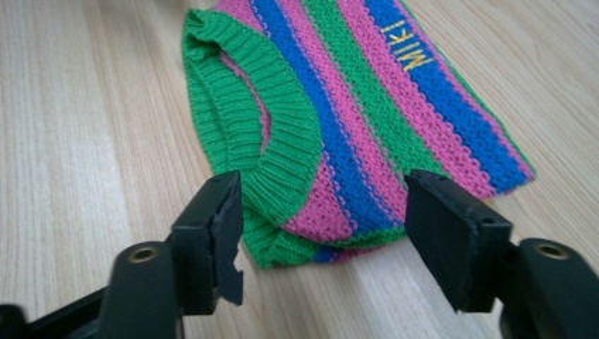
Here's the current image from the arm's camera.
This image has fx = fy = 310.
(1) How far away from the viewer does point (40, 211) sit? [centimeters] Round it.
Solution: It's 13 cm away.
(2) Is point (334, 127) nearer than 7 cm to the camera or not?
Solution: no
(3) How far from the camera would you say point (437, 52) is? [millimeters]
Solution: It's roughly 159 mm from the lens.
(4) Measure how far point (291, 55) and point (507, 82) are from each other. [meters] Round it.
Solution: That's roughly 0.14 m.
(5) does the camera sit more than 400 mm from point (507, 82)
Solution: no
